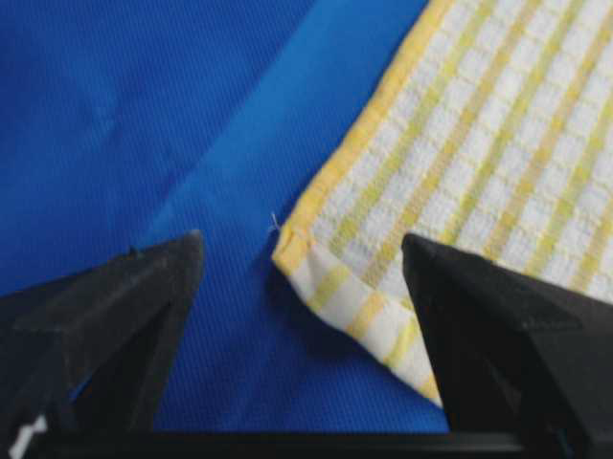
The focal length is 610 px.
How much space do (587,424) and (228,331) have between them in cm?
11.0

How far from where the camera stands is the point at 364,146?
195 millimetres

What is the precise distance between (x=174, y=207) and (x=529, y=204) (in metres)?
0.110

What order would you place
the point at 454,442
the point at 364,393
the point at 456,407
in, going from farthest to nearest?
the point at 364,393
the point at 456,407
the point at 454,442

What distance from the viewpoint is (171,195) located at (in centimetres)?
18.9

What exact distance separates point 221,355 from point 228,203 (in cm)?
4.6

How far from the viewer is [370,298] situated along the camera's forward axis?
0.586 feet

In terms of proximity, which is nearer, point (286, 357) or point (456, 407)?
point (456, 407)

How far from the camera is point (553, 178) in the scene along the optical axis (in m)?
0.193

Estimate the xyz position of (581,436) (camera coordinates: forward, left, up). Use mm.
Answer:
(85, -40, -30)

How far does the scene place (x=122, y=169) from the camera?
0.626ft

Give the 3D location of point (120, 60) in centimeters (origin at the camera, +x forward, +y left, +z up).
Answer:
(20.1, 5.8, 5.5)

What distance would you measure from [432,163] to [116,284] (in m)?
0.116

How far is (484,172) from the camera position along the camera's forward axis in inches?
7.61

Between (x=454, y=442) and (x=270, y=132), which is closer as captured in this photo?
(x=454, y=442)

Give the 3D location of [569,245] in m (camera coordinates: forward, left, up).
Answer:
(0.186, -0.084, -0.006)

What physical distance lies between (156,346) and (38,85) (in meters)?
0.110

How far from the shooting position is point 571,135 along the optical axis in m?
0.197

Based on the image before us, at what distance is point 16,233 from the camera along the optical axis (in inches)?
7.24

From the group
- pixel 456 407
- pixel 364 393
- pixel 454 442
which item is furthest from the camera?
pixel 364 393

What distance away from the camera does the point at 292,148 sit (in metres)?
0.195

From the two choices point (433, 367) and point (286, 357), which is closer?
point (433, 367)

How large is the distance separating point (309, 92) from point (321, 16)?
2.9cm
